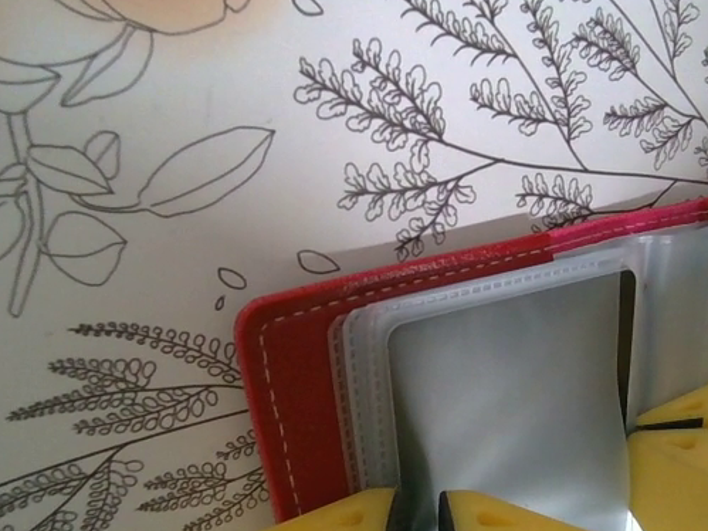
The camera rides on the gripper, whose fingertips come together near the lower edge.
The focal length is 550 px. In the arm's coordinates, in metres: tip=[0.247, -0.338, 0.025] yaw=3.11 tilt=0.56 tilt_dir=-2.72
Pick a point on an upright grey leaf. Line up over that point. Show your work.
Upright grey leaf: at (511, 382)
Spot straight below the gripper: (411, 504)
Gap right in the picture ≈ 0.021 m
Gap up in the picture ≈ 0.019 m
Picture right, in the arm's axes = (cos(yaw), sin(yaw)) = (cos(3.11), sin(3.11)) = (-1.000, 0.032)
Picture up, in the arm's axes = (-sin(yaw), cos(yaw)) = (-0.032, -1.000)
Move = gap right × picture right + gap up × picture up = 0.021 × (-1.000, 0.032) + 0.019 × (-0.032, -1.000) = (-0.022, -0.018) m
Target = tip + move = (0.247, -0.338) + (-0.022, -0.018) = (0.225, -0.356) m
Length of the move = √((-0.022)² + (-0.018)²) = 0.028 m
Lined up before moving (within 0.02 m)? 0.028 ≥ 0.02, so no
